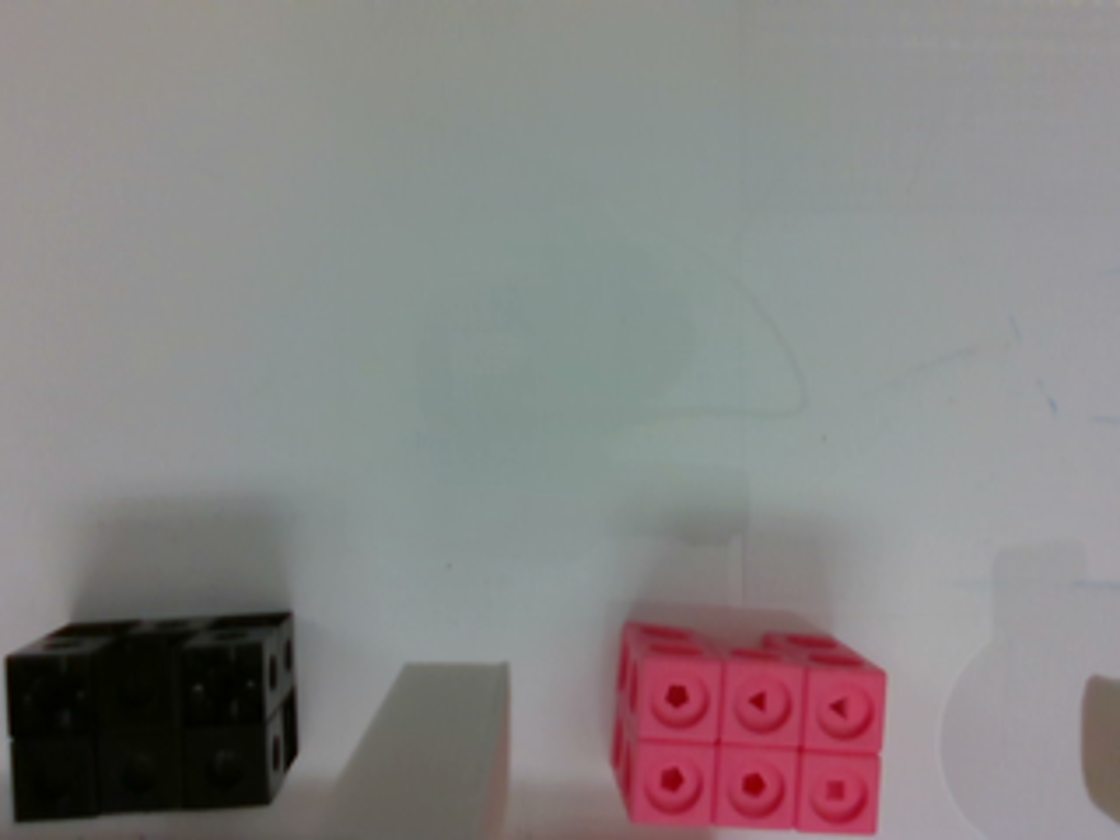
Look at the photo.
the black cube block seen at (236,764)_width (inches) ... 0.9
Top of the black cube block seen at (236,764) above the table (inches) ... 1.5
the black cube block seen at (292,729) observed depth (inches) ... 10.9
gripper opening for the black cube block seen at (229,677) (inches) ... 0.8
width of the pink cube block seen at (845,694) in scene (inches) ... 0.7
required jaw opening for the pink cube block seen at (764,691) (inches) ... 0.7
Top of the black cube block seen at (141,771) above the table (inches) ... 1.5
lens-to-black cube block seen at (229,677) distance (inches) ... 9.8
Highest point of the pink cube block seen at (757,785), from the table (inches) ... 1.5
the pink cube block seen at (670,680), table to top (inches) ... 1.5
